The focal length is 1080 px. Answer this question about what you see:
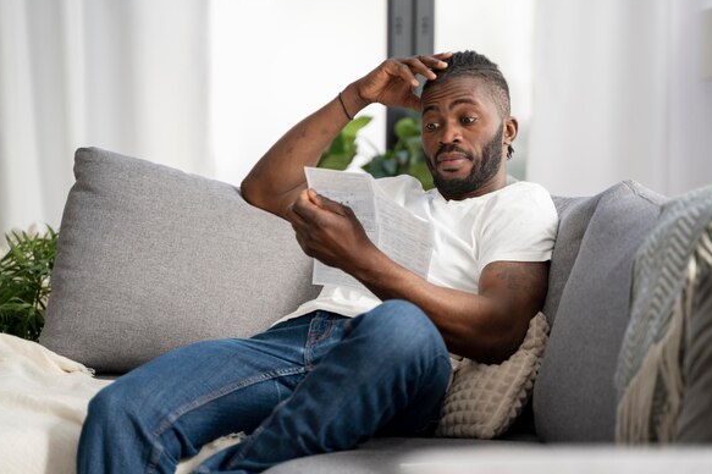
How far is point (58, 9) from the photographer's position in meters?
3.78

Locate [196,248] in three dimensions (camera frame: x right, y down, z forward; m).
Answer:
(-0.35, 0.03, 2.38)

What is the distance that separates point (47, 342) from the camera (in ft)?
7.61

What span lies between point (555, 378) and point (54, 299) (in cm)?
116

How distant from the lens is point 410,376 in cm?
165

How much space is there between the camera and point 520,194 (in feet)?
6.93

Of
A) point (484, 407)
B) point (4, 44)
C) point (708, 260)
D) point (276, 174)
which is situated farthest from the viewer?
point (4, 44)

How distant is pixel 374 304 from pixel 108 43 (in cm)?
218

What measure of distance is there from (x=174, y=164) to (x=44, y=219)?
0.49 meters

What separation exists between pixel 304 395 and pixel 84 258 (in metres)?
0.89

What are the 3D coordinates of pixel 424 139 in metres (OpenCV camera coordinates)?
(0.14, -0.20, 2.24)

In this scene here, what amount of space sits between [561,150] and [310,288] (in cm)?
179

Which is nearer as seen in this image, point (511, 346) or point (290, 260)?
point (511, 346)

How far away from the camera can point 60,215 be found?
381 cm

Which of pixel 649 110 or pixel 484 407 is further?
pixel 649 110

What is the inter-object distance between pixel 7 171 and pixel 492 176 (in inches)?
83.3

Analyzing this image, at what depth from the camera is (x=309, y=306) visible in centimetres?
210

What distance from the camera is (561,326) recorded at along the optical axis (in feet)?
5.76

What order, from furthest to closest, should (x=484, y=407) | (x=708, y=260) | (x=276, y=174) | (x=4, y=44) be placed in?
(x=4, y=44) → (x=276, y=174) → (x=484, y=407) → (x=708, y=260)

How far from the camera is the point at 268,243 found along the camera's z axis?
2.42m

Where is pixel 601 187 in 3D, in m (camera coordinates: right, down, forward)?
(0.90, -0.18, 3.95)

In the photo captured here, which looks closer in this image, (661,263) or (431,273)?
(661,263)

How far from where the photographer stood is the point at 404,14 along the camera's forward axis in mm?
4102
